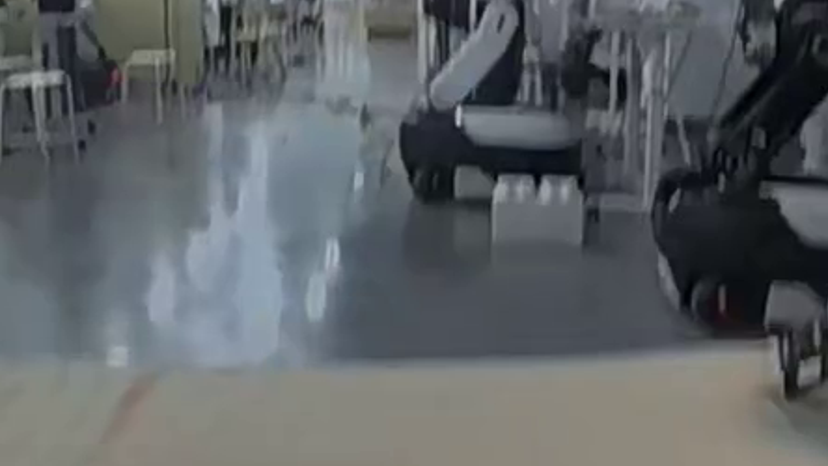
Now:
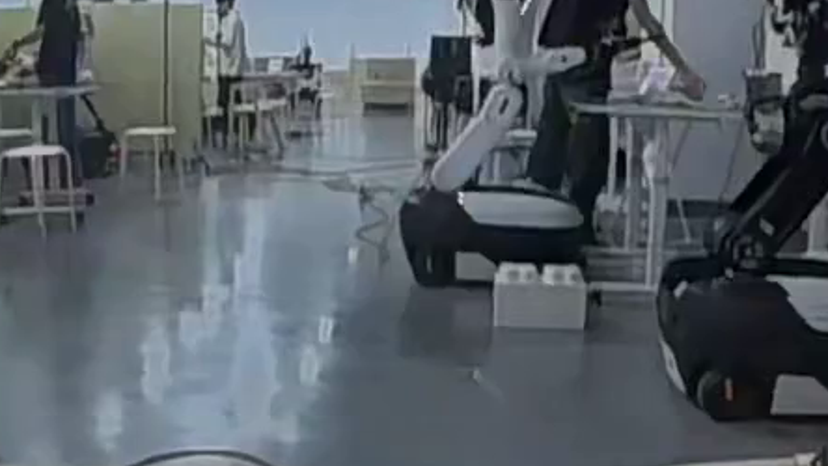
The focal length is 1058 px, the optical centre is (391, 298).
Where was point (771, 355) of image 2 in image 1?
[762, 263]
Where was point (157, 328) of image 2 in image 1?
[163, 252]
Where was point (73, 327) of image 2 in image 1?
[78, 251]
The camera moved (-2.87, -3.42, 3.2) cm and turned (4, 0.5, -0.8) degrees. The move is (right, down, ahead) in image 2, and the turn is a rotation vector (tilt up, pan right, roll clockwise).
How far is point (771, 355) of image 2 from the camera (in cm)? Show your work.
Match in image 1: (762, 263)
Lens distortion: too large to triangulate
Depth by eye ≈ 245.7 cm
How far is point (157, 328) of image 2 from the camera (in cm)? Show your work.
Match in image 1: (163, 252)
Lens distortion: small
With the camera's turn undone = (163, 252) rotated by (-4, -0.5, 0.8) degrees = (154, 323)
Shift in y = 323 − 328 = -5 px, too small to triangulate
Depth by eye ≈ 352.6 cm
